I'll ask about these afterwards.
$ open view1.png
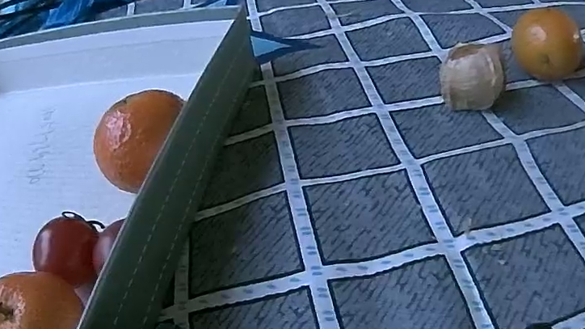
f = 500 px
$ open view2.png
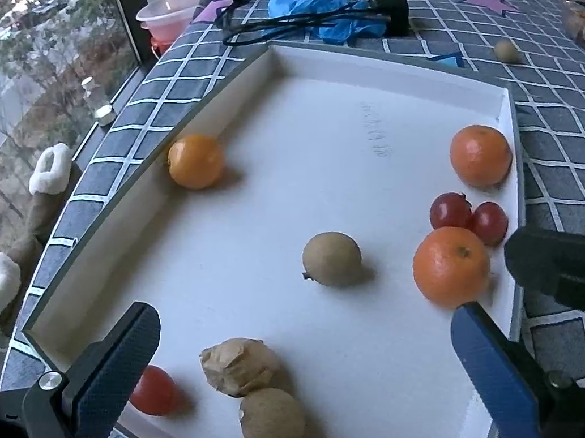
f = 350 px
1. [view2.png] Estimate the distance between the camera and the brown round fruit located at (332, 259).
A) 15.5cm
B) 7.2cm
A
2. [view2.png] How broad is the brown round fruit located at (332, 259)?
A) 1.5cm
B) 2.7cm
B
